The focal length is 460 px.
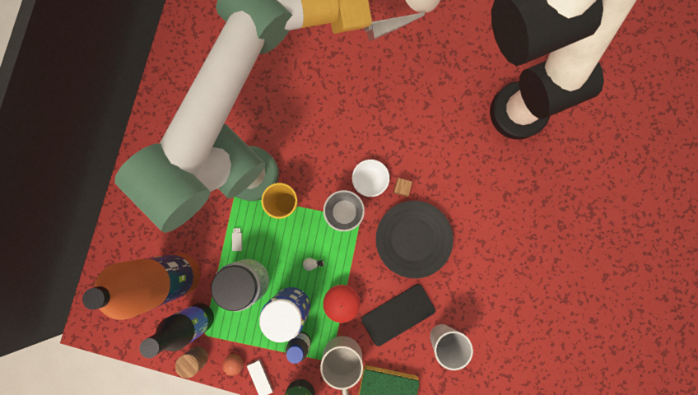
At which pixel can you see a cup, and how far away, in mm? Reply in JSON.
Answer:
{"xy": [343, 211], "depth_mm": 938}

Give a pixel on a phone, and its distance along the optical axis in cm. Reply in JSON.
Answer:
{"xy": [397, 314], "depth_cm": 92.3}

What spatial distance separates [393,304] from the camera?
92.4 centimetres

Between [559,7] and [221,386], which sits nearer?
[559,7]

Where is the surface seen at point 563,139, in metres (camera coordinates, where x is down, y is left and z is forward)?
(-0.121, -0.446, 0.952)

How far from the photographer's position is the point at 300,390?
0.862m

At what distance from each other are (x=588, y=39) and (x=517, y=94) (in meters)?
0.261

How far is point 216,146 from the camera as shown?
71.1 centimetres

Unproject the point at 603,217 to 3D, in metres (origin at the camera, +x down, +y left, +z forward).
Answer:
(0.041, -0.524, 0.941)

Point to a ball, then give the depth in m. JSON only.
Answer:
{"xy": [232, 364], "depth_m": 0.888}

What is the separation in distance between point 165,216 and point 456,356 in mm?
586

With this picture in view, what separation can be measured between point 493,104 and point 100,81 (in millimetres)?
783

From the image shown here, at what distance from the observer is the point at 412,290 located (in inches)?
36.44

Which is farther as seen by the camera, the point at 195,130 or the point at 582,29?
the point at 195,130

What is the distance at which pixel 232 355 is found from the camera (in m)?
0.905

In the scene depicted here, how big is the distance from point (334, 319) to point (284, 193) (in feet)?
0.890

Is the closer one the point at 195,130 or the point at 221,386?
the point at 195,130

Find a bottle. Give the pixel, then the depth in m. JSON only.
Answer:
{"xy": [179, 330], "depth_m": 0.770}

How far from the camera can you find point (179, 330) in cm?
77.0

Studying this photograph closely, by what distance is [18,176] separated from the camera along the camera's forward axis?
754 millimetres

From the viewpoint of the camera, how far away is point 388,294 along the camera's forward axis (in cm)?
93.3
